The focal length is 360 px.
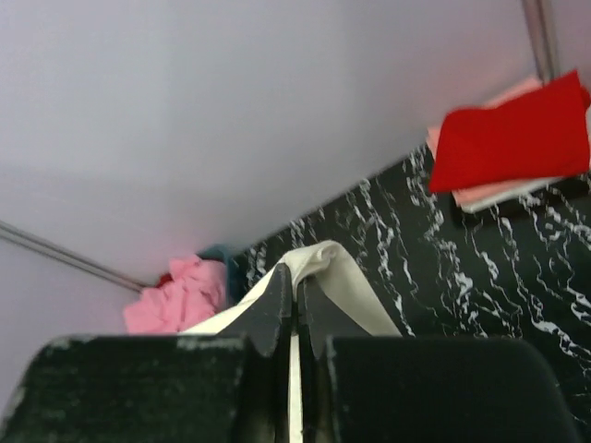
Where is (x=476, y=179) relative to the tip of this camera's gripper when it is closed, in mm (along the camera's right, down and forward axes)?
(315, -101, 488)

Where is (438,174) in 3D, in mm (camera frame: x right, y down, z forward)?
(262, -95, 680)

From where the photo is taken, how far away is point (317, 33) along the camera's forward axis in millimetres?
624

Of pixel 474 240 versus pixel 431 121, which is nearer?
pixel 474 240

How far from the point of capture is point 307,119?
754mm

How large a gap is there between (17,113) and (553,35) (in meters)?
0.988

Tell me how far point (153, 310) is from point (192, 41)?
0.752 m

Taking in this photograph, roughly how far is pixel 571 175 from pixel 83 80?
841mm

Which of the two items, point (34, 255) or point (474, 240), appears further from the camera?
point (34, 255)

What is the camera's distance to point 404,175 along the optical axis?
2.747 feet

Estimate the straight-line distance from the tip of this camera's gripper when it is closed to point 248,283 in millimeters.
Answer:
868

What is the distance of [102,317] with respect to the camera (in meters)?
1.003

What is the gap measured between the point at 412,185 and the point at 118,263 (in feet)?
2.772

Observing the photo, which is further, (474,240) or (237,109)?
(237,109)

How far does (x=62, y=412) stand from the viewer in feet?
0.099

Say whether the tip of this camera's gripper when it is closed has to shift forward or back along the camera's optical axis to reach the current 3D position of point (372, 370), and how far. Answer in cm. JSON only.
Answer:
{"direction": "back", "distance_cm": 11.7}

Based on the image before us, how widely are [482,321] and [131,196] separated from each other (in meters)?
0.786

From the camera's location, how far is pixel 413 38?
25.54 inches

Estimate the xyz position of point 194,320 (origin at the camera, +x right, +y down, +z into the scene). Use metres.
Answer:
(-0.267, 0.243, 0.919)

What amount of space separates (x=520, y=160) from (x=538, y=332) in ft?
0.915

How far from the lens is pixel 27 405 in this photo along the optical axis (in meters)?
0.031

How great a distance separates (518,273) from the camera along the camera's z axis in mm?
591

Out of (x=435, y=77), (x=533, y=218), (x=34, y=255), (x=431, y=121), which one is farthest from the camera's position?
(x=34, y=255)

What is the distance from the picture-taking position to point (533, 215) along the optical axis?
0.620 meters

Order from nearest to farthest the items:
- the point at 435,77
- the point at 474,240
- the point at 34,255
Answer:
the point at 474,240 → the point at 435,77 → the point at 34,255

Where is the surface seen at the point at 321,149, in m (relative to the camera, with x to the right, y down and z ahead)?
(0.051, -0.173, 0.820)

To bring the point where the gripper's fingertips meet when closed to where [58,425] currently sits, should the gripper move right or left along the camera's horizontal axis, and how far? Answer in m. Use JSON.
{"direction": "left", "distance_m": 0.018}
